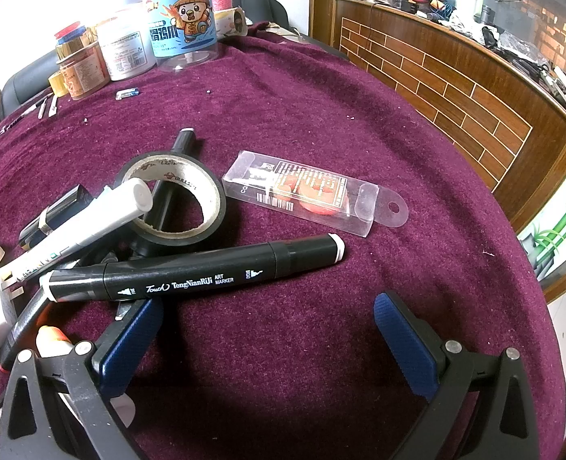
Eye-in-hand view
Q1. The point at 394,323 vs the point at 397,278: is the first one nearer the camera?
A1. yes

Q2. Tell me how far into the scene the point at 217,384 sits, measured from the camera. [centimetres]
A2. around 8.9 cm

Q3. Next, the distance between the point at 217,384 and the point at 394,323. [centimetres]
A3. around 7.8 cm

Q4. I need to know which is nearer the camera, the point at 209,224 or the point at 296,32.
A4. the point at 209,224

